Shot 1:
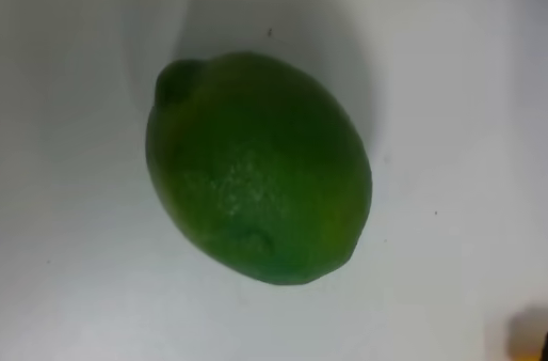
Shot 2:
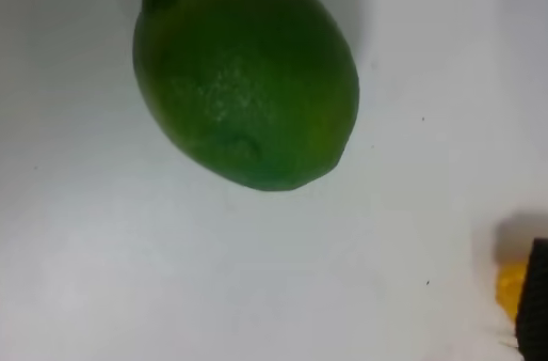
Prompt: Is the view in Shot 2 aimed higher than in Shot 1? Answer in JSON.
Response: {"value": "no"}

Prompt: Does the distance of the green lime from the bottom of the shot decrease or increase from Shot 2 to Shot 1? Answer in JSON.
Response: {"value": "decrease"}

